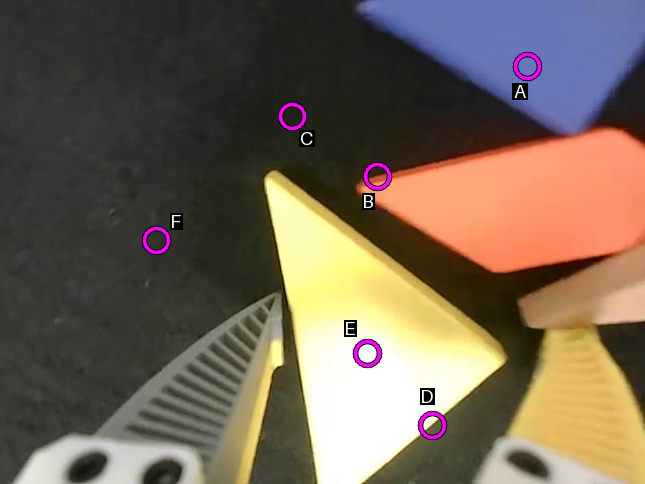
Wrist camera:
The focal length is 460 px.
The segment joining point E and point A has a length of 7 centimetres.
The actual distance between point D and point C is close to 8 centimetres.
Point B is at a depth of 9 centimetres.
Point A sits 8 centimetres from the camera.
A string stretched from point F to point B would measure 5 centimetres.
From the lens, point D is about 12 centimetres away.
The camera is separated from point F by 11 centimetres.
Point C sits 9 centimetres from the camera.
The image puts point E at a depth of 11 centimetres.
